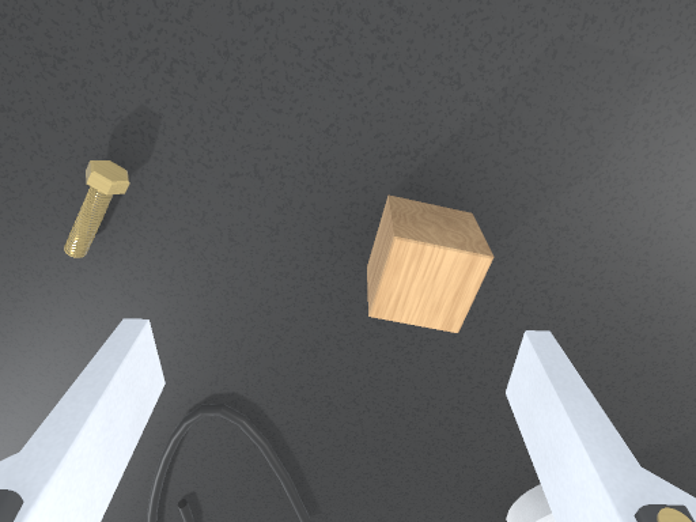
Between pixel [109, 239] and pixel [317, 48], the one closer to the camera is pixel [317, 48].
Between pixel [435, 369] and the block located at [426, 265], the object deeper in the scene is pixel [435, 369].
In this image, the depth of the bolt located at [95, 204] is roughly 6.3 inches.
From the viewpoint of this photo, pixel [691, 453] is 9.6 inches away.
Looking through the camera, pixel [450, 189] is about 6.4 inches away.
Measured from the camera, pixel [162, 422] is 9.3 inches away.
Seen from the camera, pixel [442, 464] lies at a depth of 9.9 inches.
